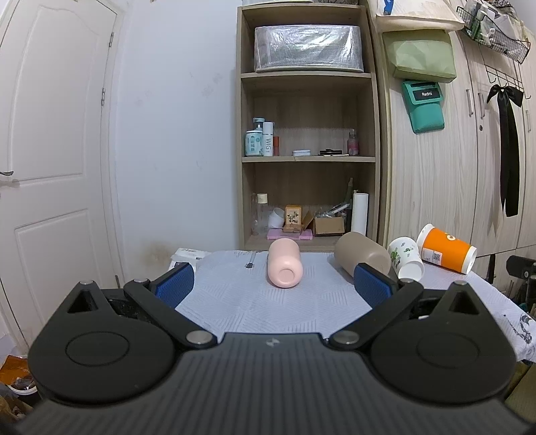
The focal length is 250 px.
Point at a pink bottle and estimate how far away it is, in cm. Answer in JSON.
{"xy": [285, 269], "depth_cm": 40.2}
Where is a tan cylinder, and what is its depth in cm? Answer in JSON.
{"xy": [354, 248], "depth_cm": 42.3}
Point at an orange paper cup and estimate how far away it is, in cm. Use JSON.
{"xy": [440, 248], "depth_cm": 43.2}
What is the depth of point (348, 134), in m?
1.042
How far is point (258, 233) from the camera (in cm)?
102.0
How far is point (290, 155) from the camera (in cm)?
109.4
